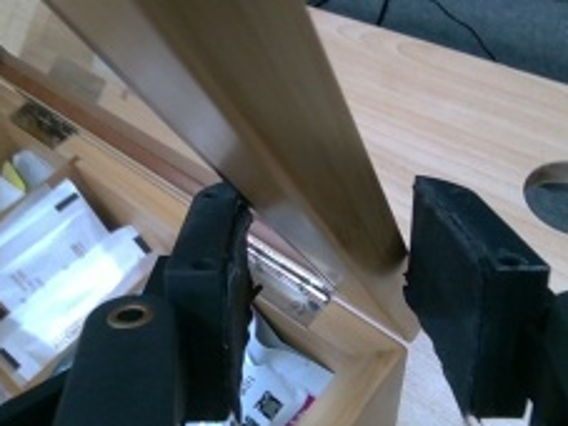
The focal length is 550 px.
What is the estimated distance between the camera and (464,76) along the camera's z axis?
342 mm

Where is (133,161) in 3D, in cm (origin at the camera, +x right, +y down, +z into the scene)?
(-5.8, -2.0, 20.9)

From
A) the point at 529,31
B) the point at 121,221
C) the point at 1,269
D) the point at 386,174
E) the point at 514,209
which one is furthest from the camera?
the point at 529,31

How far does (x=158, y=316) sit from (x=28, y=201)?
0.165m

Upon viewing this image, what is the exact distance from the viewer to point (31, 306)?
211mm

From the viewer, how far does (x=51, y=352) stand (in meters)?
0.205

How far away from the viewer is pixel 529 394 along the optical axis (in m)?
0.077

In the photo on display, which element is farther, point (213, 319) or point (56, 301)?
point (56, 301)

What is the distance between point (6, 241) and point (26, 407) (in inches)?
6.40

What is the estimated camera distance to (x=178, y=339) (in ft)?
0.222

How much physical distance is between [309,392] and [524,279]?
0.373 ft

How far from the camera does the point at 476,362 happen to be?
0.077 meters

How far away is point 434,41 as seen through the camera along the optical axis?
1441 millimetres

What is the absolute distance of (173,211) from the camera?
0.198m

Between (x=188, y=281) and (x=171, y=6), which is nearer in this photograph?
(x=171, y=6)

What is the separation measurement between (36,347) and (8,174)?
95 mm

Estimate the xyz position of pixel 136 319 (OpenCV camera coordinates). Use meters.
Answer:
(-0.019, 0.013, 0.069)

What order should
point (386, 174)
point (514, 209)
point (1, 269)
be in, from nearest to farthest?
1. point (1, 269)
2. point (514, 209)
3. point (386, 174)

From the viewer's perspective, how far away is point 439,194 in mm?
92

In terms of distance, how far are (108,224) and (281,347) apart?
0.106 m

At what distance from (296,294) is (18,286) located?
0.112 meters

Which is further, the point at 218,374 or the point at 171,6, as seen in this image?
the point at 218,374

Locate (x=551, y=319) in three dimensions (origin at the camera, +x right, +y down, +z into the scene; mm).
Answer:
(34, 13, 70)
